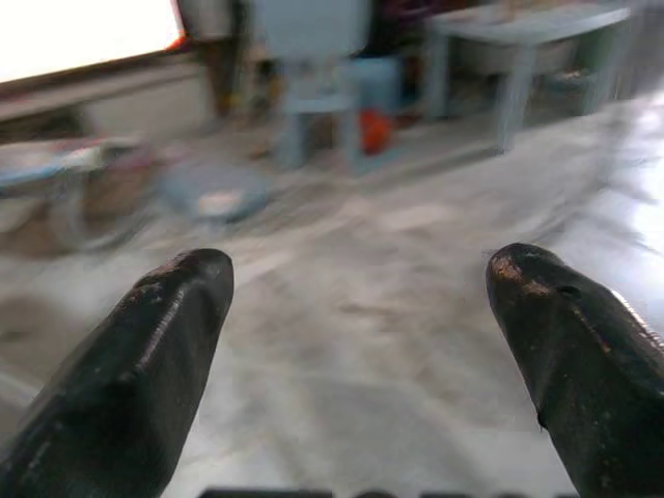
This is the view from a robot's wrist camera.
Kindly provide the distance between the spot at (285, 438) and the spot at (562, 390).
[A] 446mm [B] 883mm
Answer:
B
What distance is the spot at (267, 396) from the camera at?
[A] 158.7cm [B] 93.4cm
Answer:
B
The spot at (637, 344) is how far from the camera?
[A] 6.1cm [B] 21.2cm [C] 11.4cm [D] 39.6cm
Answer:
A
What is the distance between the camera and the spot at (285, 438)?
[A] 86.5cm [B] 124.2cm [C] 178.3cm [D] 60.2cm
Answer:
A
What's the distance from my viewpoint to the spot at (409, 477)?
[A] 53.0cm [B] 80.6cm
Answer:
B
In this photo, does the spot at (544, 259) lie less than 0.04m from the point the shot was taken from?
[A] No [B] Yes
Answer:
A
